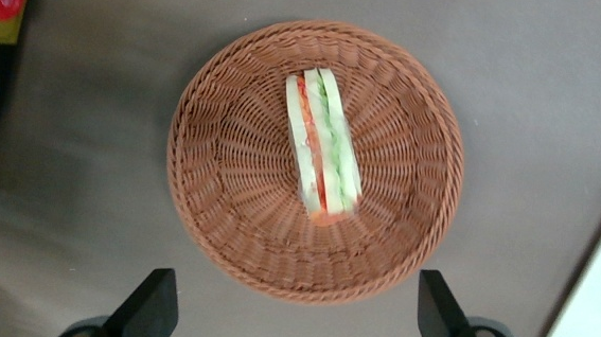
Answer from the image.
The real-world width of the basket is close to 11.4 inches.
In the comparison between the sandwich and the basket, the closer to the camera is the sandwich.
